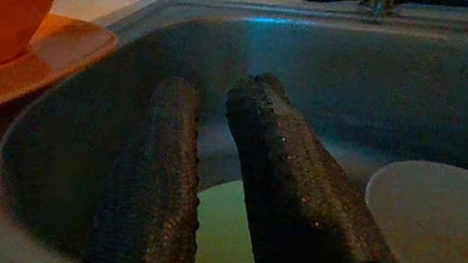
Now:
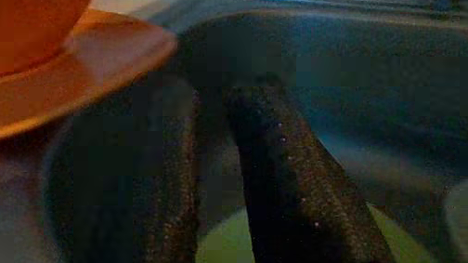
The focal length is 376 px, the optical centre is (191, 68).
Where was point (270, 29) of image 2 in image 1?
[225, 33]
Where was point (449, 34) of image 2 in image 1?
[379, 37]
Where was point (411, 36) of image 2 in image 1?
[348, 39]
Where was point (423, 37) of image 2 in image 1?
[358, 39]
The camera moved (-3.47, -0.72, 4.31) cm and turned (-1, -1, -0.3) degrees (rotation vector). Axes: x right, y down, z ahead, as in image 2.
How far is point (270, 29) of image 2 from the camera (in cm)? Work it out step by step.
Match in image 1: (225, 33)
Lens distortion: small
Without the rotation = (225, 33) rotated by (1, 1, 0.3) degrees = (232, 26)
Parallax in x = 232 - 270 = -38 px
Pixels from centre = 232 - 191 = 41 px
Depth = (focal length × move right - pixels from centre × move ahead) / parallax = (376 × (-3.47) - 41 × 4.31) / (-38) = (-1304.72 - 176.71) / (-38) = -1481.43 / (-38) = 39.0 cm
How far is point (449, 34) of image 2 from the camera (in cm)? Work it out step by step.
Match in image 1: (379, 37)
Lens distortion: small
Without the rotation = (379, 37) rotated by (1, 1, 0.3) degrees = (388, 31)
Parallax in x = 388 - 449 = -61 px
Pixels from centre = 388 - 191 = 197 px
Depth = (focal length × move right - pixels from centre × move ahead) / parallax = (376 × (-3.47) - 197 × 4.31) / (-61) = (-1304.72 - 849.07) / (-61) = -2153.79 / (-61) = 35.3 cm
